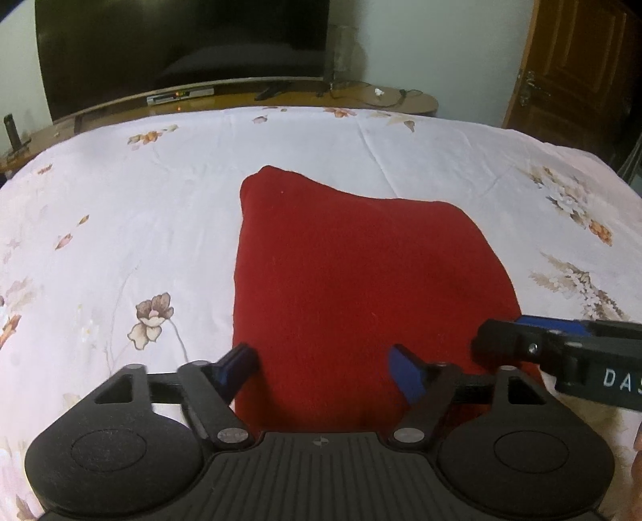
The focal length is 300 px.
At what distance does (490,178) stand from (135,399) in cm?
55.5

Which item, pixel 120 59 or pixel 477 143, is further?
pixel 120 59

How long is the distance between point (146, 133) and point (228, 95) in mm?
577

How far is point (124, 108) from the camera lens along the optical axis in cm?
88.0

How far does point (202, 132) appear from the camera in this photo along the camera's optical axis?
0.479m

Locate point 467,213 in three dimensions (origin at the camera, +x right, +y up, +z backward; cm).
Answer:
(19.4, 8.3, -36.1)

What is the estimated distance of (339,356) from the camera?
0.513 feet

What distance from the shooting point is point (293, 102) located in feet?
2.835

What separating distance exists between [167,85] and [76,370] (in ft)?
3.578

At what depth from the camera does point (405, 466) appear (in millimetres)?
51

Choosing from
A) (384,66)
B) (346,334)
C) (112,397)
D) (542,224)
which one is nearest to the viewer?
(112,397)

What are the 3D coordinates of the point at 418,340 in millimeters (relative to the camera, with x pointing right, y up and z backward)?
(57, -38, -167)

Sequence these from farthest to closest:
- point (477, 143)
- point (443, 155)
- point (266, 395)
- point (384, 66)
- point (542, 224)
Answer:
1. point (384, 66)
2. point (477, 143)
3. point (443, 155)
4. point (542, 224)
5. point (266, 395)

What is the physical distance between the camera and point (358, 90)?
1.008m

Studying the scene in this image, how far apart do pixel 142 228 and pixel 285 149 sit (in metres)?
0.254

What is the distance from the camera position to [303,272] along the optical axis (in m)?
0.199

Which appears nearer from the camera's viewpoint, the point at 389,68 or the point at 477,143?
the point at 477,143

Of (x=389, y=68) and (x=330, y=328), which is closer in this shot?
(x=330, y=328)

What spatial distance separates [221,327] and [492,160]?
574 millimetres

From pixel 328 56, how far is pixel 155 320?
104.9 cm

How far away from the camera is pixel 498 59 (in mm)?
979

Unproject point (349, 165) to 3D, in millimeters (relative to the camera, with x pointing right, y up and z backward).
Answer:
(41, 162, -420)

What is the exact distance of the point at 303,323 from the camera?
0.567ft
